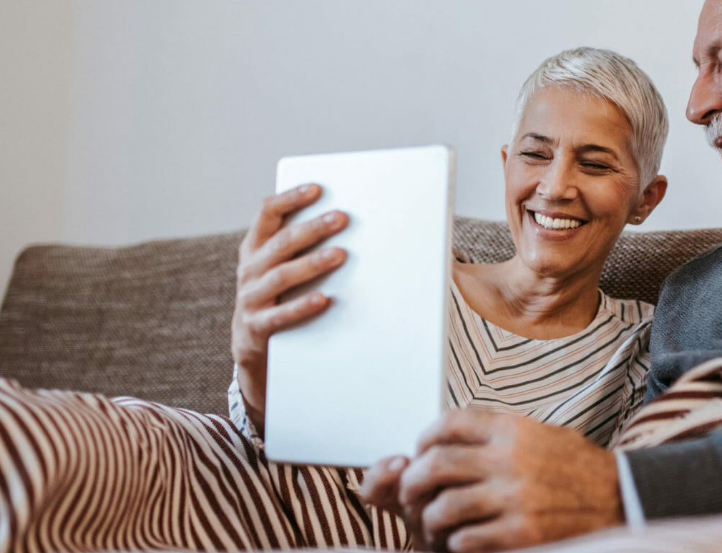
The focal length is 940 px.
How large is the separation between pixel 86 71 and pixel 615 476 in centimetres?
224

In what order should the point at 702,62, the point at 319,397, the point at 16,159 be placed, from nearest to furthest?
1. the point at 319,397
2. the point at 702,62
3. the point at 16,159

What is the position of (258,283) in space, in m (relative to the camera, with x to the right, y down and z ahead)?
(-0.10, 0.01, 1.00)

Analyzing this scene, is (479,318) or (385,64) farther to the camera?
(385,64)

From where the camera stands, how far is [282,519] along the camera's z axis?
110 cm

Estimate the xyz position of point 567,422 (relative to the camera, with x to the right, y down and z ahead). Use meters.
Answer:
(0.27, 0.19, 1.22)

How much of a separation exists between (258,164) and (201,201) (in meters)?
0.21

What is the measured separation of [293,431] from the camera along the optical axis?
0.99 m

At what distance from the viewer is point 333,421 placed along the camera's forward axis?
0.96 meters

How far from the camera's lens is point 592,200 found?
134 centimetres

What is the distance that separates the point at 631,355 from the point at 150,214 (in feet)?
4.98

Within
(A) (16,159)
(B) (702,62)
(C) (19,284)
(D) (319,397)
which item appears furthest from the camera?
(A) (16,159)

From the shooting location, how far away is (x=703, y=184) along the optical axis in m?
1.64

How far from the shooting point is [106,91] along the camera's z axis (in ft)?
8.55

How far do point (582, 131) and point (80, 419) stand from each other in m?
0.79

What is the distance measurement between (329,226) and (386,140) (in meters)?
1.12

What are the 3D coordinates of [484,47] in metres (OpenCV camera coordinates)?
(0.26, -0.47, 1.90)

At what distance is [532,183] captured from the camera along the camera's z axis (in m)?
1.37

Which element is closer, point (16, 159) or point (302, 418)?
point (302, 418)

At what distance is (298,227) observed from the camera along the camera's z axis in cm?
99

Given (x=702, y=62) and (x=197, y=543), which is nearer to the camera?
(x=197, y=543)

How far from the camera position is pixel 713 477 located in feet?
2.42

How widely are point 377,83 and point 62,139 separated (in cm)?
106
